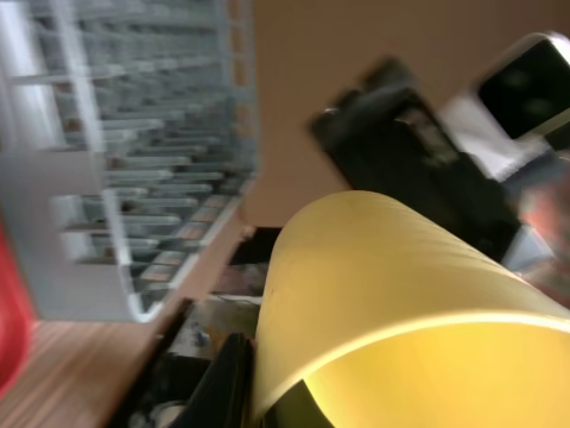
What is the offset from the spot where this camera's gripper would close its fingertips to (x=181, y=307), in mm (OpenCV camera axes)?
(-166, 122, 537)

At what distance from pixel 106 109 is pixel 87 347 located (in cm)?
26.4

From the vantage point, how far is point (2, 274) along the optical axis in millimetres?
284

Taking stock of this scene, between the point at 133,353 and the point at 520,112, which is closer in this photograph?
the point at 520,112

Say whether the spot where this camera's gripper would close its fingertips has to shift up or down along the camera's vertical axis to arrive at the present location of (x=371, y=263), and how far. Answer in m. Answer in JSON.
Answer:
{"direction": "up", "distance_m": 0.025}

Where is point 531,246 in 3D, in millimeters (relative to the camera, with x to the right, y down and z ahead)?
(127, 17, 207)

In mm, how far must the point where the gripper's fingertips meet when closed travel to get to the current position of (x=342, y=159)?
170

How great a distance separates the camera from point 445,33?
0.692 meters

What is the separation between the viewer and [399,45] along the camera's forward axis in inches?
28.12

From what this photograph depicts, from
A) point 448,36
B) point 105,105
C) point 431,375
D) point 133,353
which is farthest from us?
point 448,36

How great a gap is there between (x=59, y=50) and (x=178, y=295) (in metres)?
0.447

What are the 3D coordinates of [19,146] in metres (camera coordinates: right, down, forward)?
(-0.193, -0.049, 0.265)

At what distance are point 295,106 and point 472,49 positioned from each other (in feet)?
1.070

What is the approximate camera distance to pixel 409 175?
241 millimetres

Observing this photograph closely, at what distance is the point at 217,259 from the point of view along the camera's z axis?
31.38 inches

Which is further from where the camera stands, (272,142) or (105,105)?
(272,142)

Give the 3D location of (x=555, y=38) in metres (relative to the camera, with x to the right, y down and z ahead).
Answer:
(0.135, -0.088, 0.202)

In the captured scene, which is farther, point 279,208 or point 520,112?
point 279,208

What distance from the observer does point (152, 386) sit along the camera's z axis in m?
0.497

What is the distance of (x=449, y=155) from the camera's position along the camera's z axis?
0.231 meters

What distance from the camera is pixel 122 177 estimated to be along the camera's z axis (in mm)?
441

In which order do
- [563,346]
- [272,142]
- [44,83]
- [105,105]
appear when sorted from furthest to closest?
[272,142] → [105,105] → [44,83] → [563,346]

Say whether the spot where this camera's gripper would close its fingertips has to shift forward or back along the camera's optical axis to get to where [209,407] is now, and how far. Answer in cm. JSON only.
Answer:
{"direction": "back", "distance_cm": 3.6}

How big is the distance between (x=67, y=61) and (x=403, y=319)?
0.272 m

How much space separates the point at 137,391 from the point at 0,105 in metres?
0.405

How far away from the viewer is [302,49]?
74.9 cm

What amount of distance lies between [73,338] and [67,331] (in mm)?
14
